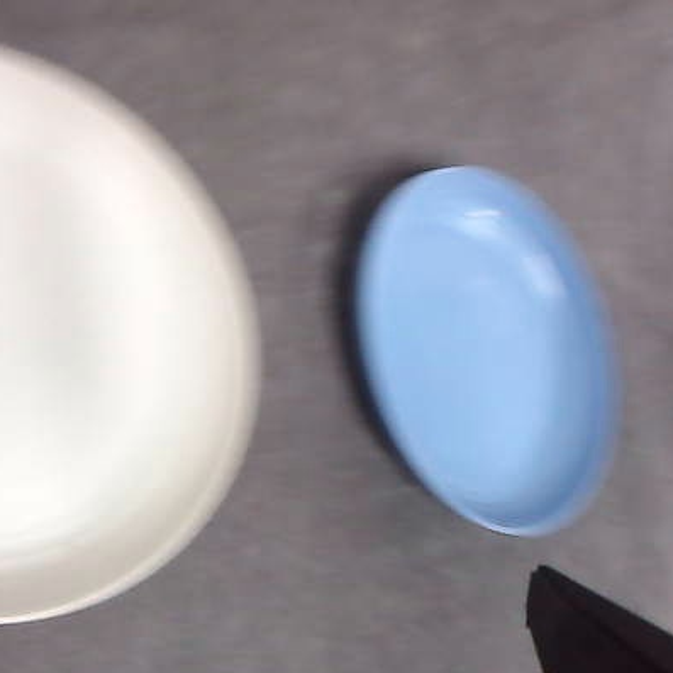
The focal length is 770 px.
Q: With the camera turning leftward, would whatever is at the centre of the current view leave the shot earlier or later than the blue plate at (x=483, y=334)?
A: later
Q: Does the blue plate at (x=483, y=334) lie within pixel columns width / 2 to width?
A: yes
